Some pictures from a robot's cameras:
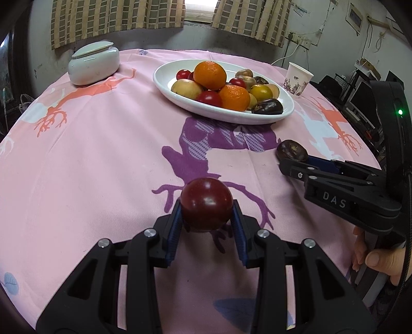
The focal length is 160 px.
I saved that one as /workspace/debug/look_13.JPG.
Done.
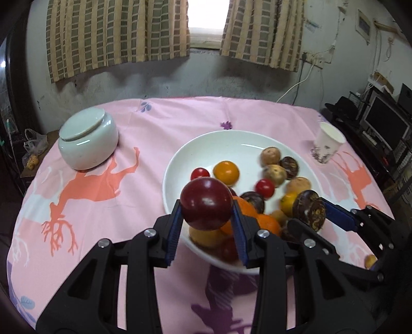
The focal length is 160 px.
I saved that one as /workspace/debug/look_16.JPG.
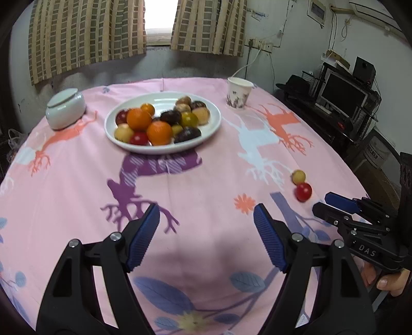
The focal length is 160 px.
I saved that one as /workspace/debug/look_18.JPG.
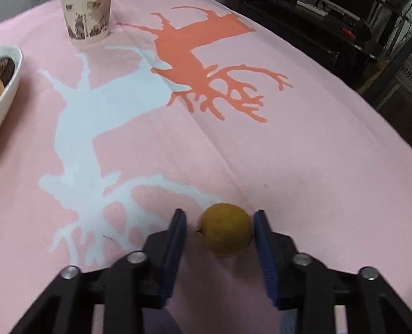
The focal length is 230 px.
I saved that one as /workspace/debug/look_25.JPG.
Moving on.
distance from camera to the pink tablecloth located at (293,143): 0.16 m
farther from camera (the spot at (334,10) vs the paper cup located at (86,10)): The spot at (334,10)
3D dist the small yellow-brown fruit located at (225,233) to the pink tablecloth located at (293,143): 0.09 m
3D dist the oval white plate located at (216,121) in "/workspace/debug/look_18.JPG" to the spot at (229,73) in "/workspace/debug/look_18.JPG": 0.93 m
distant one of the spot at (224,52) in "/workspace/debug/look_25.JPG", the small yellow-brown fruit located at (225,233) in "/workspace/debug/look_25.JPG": The spot at (224,52) in "/workspace/debug/look_25.JPG"
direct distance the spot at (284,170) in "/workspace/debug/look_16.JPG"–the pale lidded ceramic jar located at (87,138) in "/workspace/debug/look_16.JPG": 0.34 m
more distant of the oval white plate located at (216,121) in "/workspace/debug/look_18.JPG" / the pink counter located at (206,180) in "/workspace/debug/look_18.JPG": The oval white plate
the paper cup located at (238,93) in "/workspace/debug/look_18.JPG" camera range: 0.38 m
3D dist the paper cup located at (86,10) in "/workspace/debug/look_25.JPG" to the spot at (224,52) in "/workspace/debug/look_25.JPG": 0.16 m
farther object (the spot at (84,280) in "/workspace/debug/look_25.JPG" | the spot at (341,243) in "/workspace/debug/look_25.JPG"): The spot at (341,243) in "/workspace/debug/look_25.JPG"
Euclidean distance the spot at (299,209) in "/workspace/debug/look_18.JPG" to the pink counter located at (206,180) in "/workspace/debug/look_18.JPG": 0.16 m
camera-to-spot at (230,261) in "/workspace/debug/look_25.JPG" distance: 0.12 m
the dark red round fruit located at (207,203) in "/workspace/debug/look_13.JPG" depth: 0.10 m
